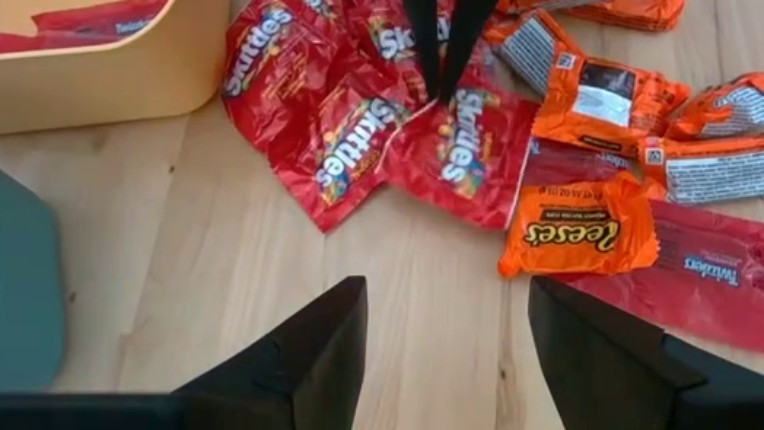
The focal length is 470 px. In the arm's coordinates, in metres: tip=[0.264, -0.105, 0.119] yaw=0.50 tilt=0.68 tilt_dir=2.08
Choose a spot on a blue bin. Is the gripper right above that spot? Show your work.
Blue bin: at (2, 333)
Going straight down, the gripper lands at: (431, 344)
Error right in the picture ≈ -0.179 m
Error up in the picture ≈ 0.002 m
Picture right, in the arm's axes = (cos(yaw), sin(yaw)) = (cos(0.50), sin(0.50)) = (0.878, 0.479)
Picture up, in the arm's axes = (-sin(yaw), cos(yaw)) = (-0.479, 0.878)
Move = error right × picture right + error up × picture up = -0.179 × (0.878, 0.479) + 0.002 × (-0.479, 0.878) = (-0.158, -0.084) m
New position = tip + move = (0.264, -0.105) + (-0.158, -0.084) = (0.106, -0.189) m
Length of the move = √((-0.158)² + (-0.084)²) = 0.179 m
Lined up (within 0.02 m)? 0.179 ≥ 0.02, so no
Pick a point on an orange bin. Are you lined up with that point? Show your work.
Orange bin: at (147, 76)
Going straight down, the gripper lands at: (431, 344)
Error right in the picture ≈ -0.138 m
Error up in the picture ≈ 0.125 m
Picture right, in the arm's axes = (cos(yaw), sin(yaw)) = (cos(0.50), sin(0.50)) = (0.878, 0.479)
Picture up, in the arm's axes = (-sin(yaw), cos(yaw)) = (-0.479, 0.878)
Move = error right × picture right + error up × picture up = -0.138 × (0.878, 0.479) + 0.125 × (-0.479, 0.878) = (-0.181, 0.044) m
New position = tip + move = (0.264, -0.105) + (-0.181, 0.044) = (0.083, -0.061) m
Length of the move = √((-0.181)² + 0.044²) = 0.186 m
Lined up (within 0.02 m)? 0.186 ≥ 0.02, so no
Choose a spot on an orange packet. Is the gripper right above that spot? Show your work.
Orange packet: at (582, 228)
Going straight down, the gripper lands at: (431, 344)
Error right in the picture ≈ 0.073 m
Error up in the picture ≈ 0.052 m
Picture right, in the arm's axes = (cos(yaw), sin(yaw)) = (cos(0.50), sin(0.50)) = (0.878, 0.479)
Picture up, in the arm's axes = (-sin(yaw), cos(yaw)) = (-0.479, 0.878)
Move = error right × picture right + error up × picture up = 0.073 × (0.878, 0.479) + 0.052 × (-0.479, 0.878) = (0.039, 0.081) m
New position = tip + move = (0.264, -0.105) + (0.039, 0.081) = (0.303, -0.024) m
Length of the move = √(0.039² + 0.081²) = 0.090 m
Lined up (within 0.02 m)? 0.090 ≥ 0.02, so no
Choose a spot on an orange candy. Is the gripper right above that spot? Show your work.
Orange candy: at (643, 8)
Going straight down, the gripper lands at: (431, 344)
Error right in the picture ≈ 0.126 m
Error up in the picture ≈ 0.185 m
Picture right, in the arm's axes = (cos(yaw), sin(yaw)) = (cos(0.50), sin(0.50)) = (0.878, 0.479)
Picture up, in the arm's axes = (-sin(yaw), cos(yaw)) = (-0.479, 0.878)
Move = error right × picture right + error up × picture up = 0.126 × (0.878, 0.479) + 0.185 × (-0.479, 0.878) = (0.022, 0.223) m
New position = tip + move = (0.264, -0.105) + (0.022, 0.223) = (0.286, 0.118) m
Length of the move = √(0.022² + 0.223²) = 0.224 m
Lined up (within 0.02 m)? 0.224 ≥ 0.02, so no
